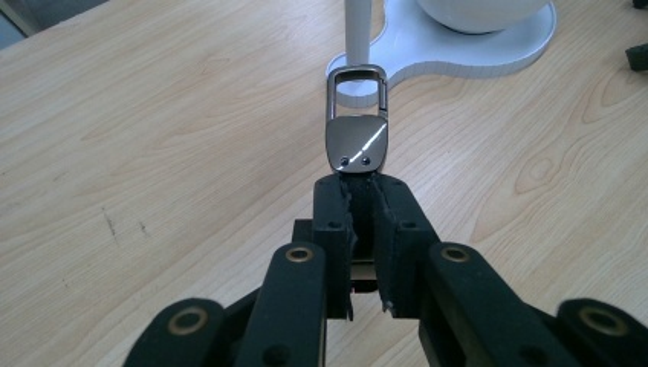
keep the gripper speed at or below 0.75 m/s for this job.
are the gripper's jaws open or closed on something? they're closed on a metal object.
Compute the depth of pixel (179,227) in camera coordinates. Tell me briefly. Roughly 257mm.
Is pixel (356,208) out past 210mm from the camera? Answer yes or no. No
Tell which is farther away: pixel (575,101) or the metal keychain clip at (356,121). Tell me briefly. Pixel (575,101) is further.
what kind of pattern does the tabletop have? light wood grain
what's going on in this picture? a black robot gripper is holding a shiny metal clip over a light wooden surface, with a white stand or base at the top of the view.
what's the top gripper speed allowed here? 0.75 m/s
